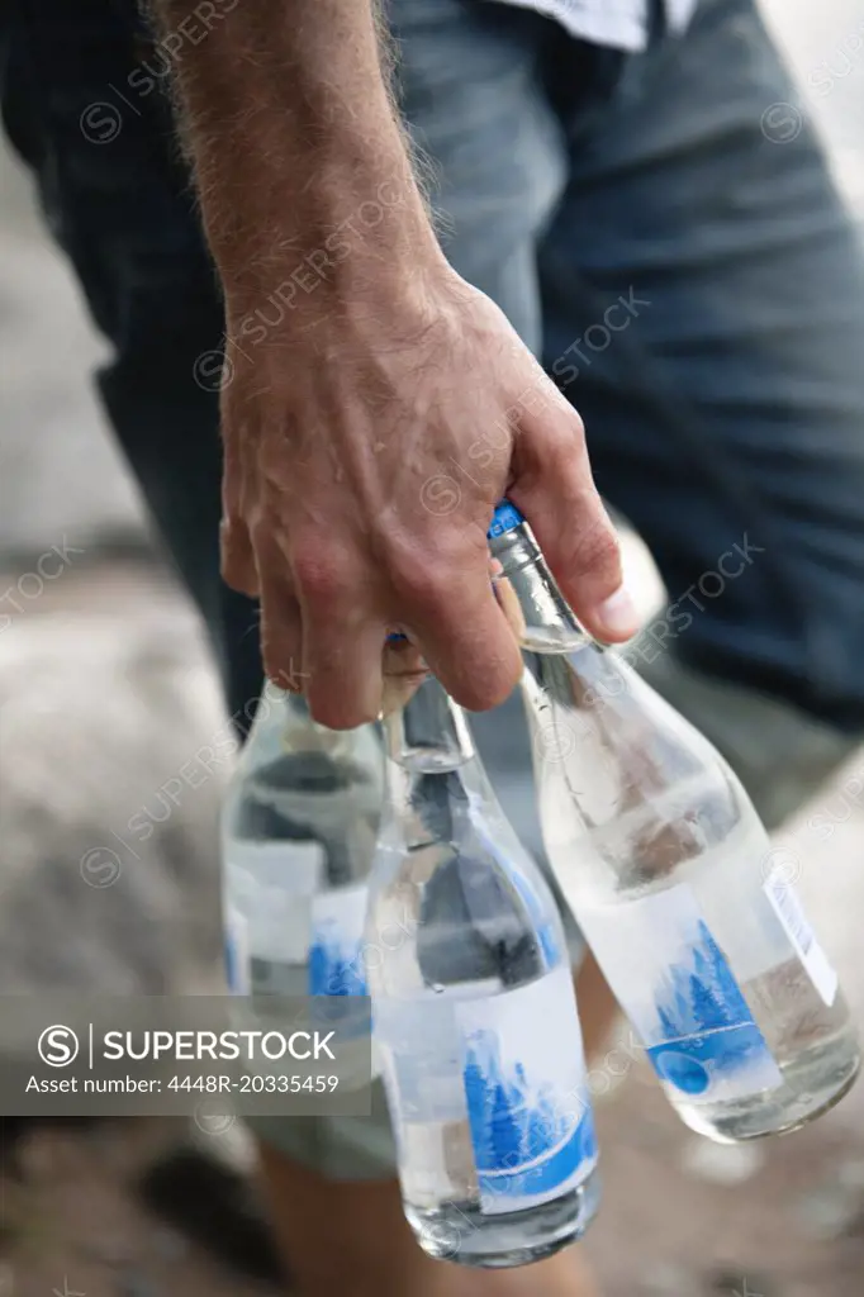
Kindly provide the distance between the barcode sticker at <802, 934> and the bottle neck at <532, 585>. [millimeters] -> 139 millimeters
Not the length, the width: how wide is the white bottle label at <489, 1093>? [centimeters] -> About 7.1 centimeters across.
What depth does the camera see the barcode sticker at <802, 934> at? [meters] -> 0.695 meters or so.
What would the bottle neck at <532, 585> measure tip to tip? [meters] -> That's around 0.050 meters.
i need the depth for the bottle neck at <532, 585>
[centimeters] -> Roughly 70.0 centimeters from the viewpoint.
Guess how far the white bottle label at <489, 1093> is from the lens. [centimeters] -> The depth is 67.4 centimeters.
